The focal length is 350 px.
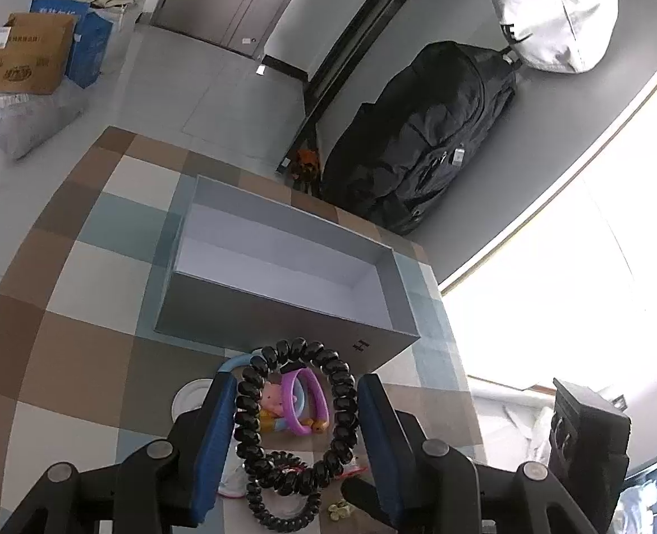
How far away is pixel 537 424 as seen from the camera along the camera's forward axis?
118.6cm

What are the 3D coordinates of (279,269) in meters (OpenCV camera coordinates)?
(-0.044, 0.002, 0.305)

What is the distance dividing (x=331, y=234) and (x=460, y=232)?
14.53 inches

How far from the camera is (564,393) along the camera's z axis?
18.2 cm

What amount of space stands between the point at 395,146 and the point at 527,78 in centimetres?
30.6

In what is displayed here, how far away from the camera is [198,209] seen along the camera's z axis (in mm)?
250

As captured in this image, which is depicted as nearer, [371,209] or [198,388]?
[198,388]

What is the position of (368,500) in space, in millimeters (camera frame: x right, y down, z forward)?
(25, 126, 158)

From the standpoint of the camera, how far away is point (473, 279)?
0.580 m

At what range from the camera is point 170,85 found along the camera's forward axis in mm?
1297

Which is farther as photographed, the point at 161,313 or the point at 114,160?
the point at 114,160

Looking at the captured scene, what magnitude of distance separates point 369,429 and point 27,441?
174 mm

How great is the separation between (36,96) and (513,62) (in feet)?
3.866

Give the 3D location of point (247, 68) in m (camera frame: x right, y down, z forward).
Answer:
(-0.488, -1.295, 1.933)

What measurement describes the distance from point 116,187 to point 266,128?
1.333 meters

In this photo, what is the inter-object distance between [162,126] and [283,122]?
68.8 cm

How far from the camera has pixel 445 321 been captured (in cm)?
40.8

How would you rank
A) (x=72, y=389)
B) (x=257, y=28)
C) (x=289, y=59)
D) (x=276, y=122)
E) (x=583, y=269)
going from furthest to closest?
(x=289, y=59), (x=257, y=28), (x=276, y=122), (x=583, y=269), (x=72, y=389)

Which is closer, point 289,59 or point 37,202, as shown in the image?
point 37,202

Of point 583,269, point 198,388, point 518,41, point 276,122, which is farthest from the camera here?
point 276,122

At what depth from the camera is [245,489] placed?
16.6cm

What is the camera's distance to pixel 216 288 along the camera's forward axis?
181 mm

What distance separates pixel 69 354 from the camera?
0.514 feet
